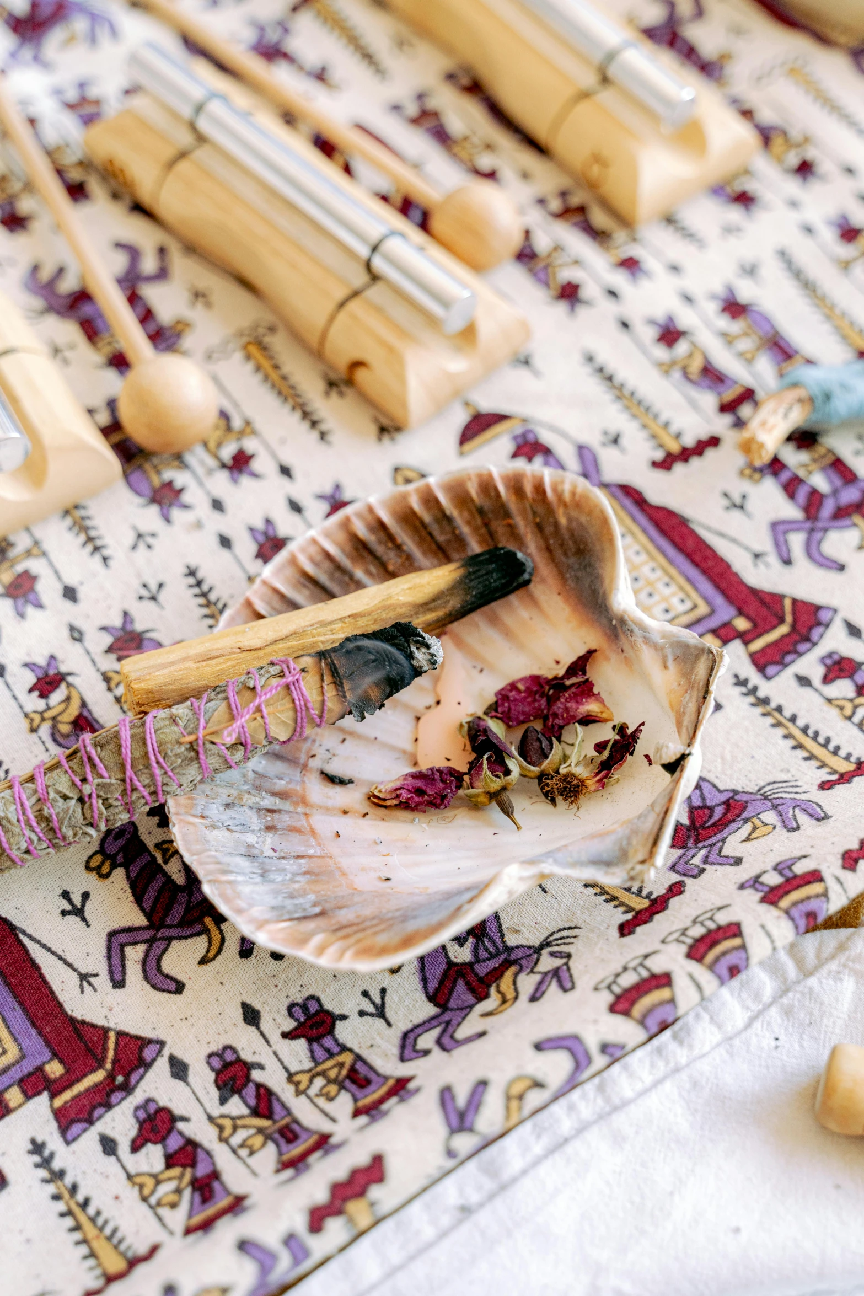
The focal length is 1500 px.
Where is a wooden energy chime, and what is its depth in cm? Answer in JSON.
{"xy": [306, 240], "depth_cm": 38.3}
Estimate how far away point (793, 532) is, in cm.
36.3
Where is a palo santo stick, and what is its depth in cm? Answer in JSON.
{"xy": [323, 626], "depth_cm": 31.7}
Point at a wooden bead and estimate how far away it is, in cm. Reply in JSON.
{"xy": [167, 405], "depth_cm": 35.9}
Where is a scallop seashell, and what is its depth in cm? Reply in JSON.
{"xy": [456, 852], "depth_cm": 30.6}
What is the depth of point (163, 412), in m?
0.360
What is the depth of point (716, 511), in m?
0.367
